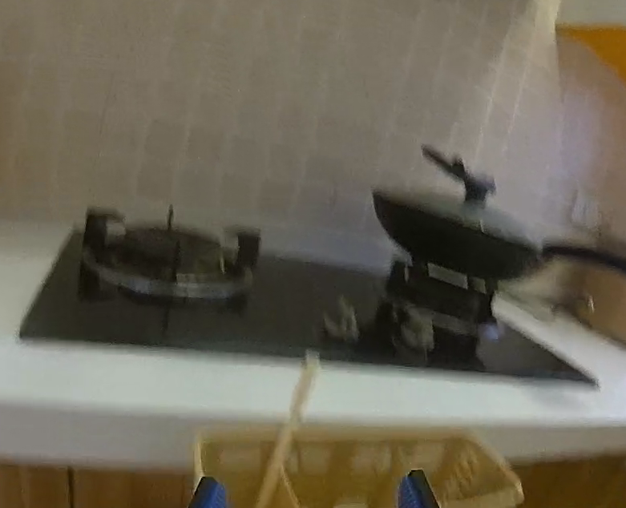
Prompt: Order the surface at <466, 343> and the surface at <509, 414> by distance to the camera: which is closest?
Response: the surface at <509, 414>

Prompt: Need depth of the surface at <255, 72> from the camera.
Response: 84.9 cm

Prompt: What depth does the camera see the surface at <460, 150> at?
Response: 102.8 cm

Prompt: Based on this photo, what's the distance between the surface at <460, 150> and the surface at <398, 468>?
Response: 86.3 cm

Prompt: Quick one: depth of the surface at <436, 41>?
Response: 94.0 cm

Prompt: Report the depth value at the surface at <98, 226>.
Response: 57.5 cm

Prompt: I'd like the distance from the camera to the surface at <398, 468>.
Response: 29.4 cm

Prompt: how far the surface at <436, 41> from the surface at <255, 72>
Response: 38.1 cm

